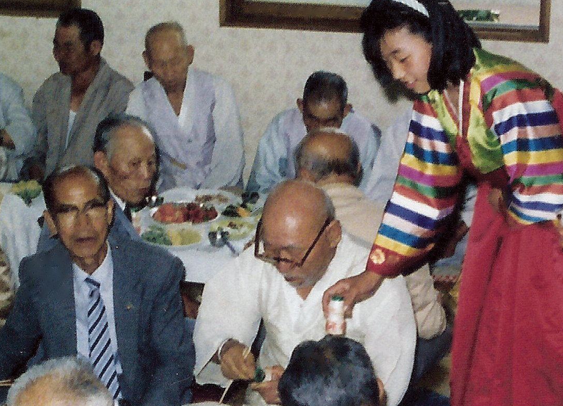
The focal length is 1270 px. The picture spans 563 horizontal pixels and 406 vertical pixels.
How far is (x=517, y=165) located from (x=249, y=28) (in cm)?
408

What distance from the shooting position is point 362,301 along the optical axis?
4061mm

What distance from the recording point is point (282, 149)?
6.91 meters

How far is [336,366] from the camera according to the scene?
9.09 feet

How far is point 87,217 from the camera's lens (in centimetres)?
411

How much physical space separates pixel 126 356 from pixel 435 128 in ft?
4.18

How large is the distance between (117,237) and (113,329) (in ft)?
1.02

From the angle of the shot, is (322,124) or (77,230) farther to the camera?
(322,124)

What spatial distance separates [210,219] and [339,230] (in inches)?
62.3

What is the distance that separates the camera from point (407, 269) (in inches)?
164

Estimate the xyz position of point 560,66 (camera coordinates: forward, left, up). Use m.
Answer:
(7.18, -1.55, 0.75)

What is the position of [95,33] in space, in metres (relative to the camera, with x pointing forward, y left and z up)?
(7.25, 1.06, 0.96)

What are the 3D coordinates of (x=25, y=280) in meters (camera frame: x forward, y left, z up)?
(4.25, 0.86, -0.26)

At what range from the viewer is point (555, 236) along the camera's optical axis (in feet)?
13.3

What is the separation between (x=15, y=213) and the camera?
486 centimetres

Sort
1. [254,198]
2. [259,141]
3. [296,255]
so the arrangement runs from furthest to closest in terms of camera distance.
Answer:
[259,141] > [254,198] > [296,255]

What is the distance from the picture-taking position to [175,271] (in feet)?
14.1

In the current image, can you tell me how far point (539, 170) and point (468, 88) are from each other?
34cm

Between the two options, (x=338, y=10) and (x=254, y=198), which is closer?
(x=254, y=198)

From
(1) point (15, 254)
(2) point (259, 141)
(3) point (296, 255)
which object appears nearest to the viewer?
(3) point (296, 255)

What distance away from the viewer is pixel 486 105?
157 inches

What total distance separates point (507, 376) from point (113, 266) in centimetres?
137

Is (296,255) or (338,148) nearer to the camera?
(296,255)
